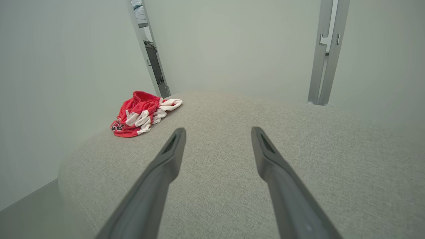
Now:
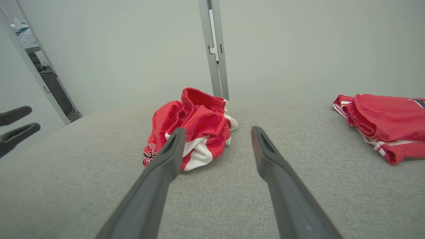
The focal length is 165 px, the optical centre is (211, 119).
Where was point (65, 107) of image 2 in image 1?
[157, 79]
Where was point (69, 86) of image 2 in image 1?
[164, 62]
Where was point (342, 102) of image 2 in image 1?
out of view
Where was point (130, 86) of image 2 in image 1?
[217, 70]
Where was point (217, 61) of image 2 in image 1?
[327, 52]
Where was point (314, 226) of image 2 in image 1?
on the gripper
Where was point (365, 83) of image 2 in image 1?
out of view
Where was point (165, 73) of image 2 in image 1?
[257, 60]
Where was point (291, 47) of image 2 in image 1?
out of view
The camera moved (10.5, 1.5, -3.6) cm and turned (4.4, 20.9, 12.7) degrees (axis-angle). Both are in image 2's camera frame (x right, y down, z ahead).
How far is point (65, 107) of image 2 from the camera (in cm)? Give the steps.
In image 1: (157, 79)
Lens distortion: too large to triangulate
Depth ~ 111.3 cm
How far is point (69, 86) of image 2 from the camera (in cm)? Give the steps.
In image 1: (164, 62)
Lens distortion: too large to triangulate
Depth ~ 103.5 cm
